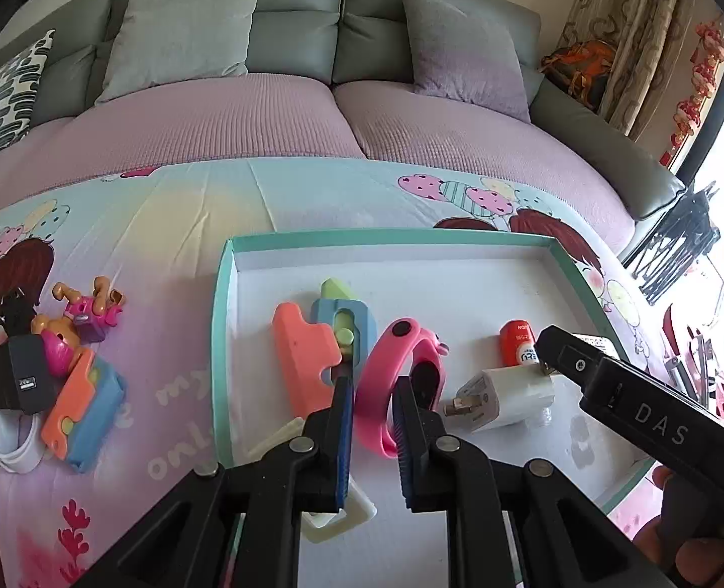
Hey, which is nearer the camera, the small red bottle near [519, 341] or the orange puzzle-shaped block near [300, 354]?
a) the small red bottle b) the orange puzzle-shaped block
b
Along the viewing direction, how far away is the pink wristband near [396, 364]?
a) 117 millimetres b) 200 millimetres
a
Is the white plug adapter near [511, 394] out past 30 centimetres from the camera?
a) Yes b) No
b
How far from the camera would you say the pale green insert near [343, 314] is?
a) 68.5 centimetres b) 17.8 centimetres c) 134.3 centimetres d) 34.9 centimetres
b
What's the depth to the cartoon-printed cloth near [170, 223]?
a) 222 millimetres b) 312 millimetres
a
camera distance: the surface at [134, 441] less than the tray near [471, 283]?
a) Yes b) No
a
